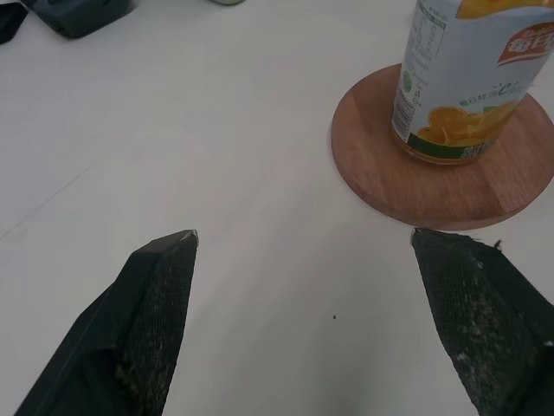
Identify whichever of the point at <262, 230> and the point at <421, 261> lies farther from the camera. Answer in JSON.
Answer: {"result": "point at <262, 230>"}
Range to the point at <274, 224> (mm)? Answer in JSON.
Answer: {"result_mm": 218}
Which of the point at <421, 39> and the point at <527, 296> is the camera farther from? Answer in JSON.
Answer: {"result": "point at <421, 39>"}
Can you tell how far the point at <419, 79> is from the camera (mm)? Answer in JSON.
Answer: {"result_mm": 171}
